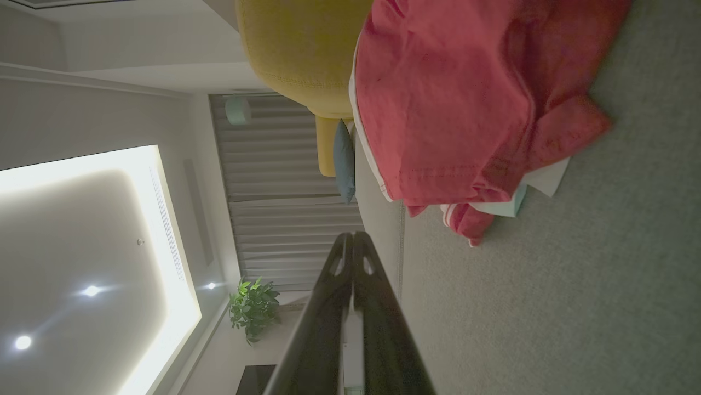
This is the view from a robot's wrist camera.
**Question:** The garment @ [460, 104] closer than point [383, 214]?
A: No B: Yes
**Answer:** B

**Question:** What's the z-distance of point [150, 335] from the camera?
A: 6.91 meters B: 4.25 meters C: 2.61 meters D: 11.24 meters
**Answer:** C

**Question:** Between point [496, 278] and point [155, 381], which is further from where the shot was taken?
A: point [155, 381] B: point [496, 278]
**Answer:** A

